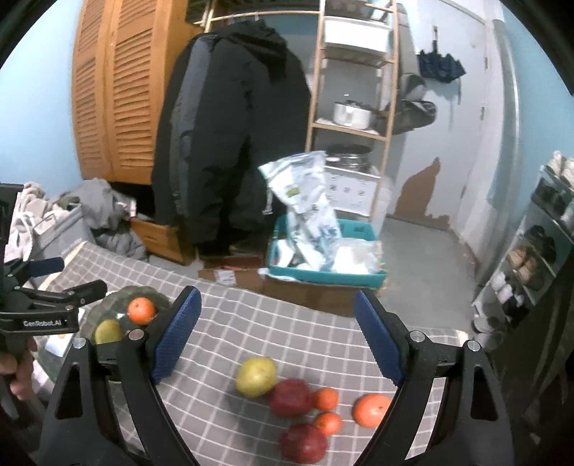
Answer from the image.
<question>distance camera the spot at pixel (207, 223)
[m] Digits only.</question>
<answer>0.698</answer>
<question>Which sits in front relative to the camera, the yellow pear located at (256, 376) or the spot at pixel (327, 371)?</question>
<answer>yellow pear located at (256, 376)</answer>
<question>How much distance separates the camera from the spot at pixel (227, 321) in m? Digits only.</question>
<answer>0.410</answer>
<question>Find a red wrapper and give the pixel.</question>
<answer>Not visible</answer>
